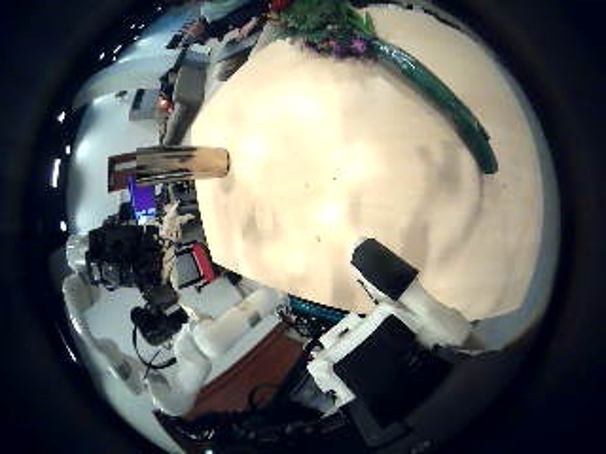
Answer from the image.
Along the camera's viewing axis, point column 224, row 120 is 39.3 cm out.
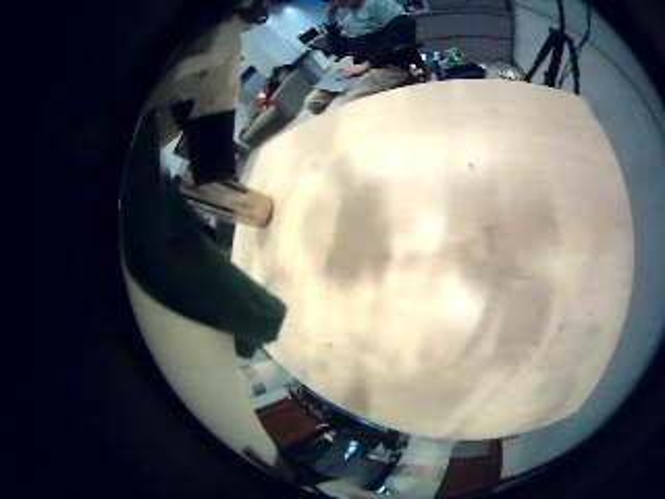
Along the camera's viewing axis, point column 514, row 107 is 21.6 cm out.
